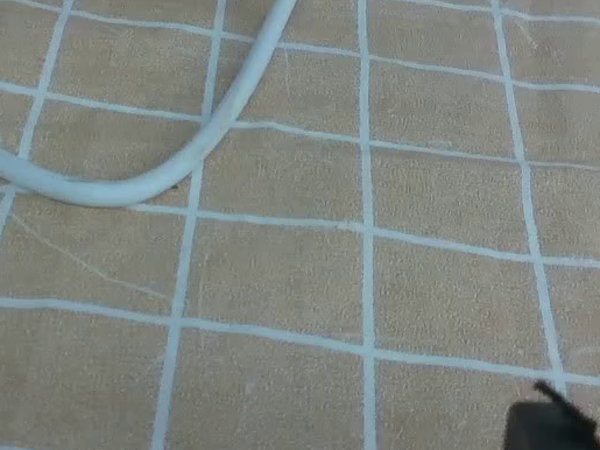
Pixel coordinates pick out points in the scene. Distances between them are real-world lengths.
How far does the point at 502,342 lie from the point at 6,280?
0.414 feet

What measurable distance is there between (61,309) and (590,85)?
20.3 cm

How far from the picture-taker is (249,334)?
0.845 ft

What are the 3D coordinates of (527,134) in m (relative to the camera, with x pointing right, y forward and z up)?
(0.072, 0.335, 0.029)

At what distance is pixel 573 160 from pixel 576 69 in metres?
0.049

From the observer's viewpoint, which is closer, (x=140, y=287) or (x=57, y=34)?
(x=140, y=287)

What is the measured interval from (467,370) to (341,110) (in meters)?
0.096

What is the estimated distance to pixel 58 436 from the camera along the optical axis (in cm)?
22.9

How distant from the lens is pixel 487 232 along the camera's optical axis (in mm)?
299

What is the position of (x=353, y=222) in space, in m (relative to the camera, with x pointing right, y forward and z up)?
(0.015, 0.290, 0.001)

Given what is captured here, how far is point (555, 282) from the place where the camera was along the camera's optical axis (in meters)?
0.291

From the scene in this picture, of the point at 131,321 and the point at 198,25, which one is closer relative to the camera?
the point at 131,321

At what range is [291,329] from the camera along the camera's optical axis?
0.261m

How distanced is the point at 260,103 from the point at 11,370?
0.384 feet

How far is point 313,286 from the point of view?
27.2cm

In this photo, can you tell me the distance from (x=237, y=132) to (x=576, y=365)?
113 millimetres

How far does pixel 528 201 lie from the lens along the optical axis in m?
0.312

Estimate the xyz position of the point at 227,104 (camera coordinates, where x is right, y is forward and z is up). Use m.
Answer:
(-0.021, 0.305, 0.035)

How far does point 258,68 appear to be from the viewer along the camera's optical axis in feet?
1.047

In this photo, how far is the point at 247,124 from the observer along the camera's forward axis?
0.307m

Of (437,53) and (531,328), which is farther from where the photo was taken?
(437,53)
